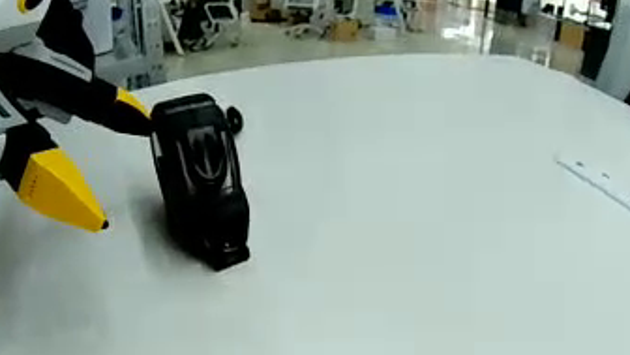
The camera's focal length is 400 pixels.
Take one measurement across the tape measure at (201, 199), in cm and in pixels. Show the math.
Real size ≈ 10.3 cm
Edge pixels: (192, 94), (207, 263)
Apparent size = √((207 - 192)² + (263 - 94)²) = 170 px
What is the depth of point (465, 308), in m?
0.20
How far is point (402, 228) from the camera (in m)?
0.26
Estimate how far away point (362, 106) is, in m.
0.46
